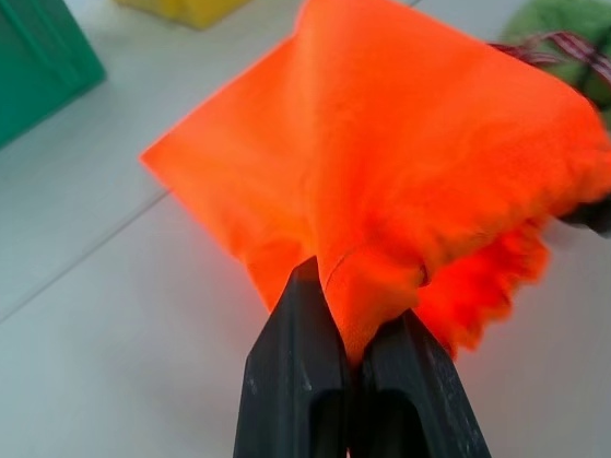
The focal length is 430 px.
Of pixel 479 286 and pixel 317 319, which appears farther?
pixel 479 286

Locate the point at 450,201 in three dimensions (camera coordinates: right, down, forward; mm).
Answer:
(25, -5, 75)

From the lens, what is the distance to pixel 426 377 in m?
0.061

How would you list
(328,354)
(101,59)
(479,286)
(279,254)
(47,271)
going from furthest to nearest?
1. (101,59)
2. (47,271)
3. (279,254)
4. (479,286)
5. (328,354)

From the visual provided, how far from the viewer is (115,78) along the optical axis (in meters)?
0.294

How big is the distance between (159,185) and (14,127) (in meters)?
0.144

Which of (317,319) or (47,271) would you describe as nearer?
(317,319)

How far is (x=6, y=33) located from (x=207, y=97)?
0.127 m

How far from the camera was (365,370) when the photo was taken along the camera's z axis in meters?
0.063

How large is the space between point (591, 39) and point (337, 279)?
0.169m

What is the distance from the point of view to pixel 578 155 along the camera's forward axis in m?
0.083

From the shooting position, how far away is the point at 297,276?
7.3cm

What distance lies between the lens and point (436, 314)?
0.313ft

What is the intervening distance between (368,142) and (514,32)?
14.7cm

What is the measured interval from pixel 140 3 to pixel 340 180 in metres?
0.349

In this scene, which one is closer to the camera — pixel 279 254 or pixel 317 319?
pixel 317 319

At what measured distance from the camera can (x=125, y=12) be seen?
0.363m

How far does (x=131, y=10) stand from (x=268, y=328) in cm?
38.6

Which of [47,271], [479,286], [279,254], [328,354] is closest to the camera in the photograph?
[328,354]

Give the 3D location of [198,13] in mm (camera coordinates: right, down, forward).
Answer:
(-77, -154, 308)

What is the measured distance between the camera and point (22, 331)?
0.549 feet

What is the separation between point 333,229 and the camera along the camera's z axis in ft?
0.240

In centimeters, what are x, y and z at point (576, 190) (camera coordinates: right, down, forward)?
(5.1, -0.7, 8.2)
